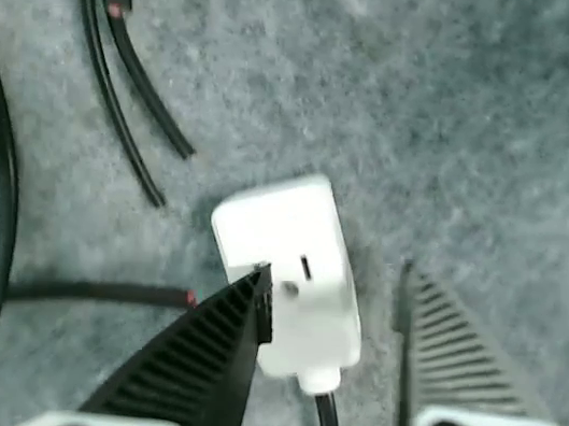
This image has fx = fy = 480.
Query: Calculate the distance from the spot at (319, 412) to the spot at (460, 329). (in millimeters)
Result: 58 millimeters.
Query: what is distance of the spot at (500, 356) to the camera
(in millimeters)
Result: 90 millimeters.
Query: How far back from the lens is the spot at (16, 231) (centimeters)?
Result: 13.4 centimeters.
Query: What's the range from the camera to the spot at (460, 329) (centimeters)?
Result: 9.8 centimeters.
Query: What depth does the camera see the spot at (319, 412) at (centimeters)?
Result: 13.8 centimeters.
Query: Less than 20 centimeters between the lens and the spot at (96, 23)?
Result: Yes.
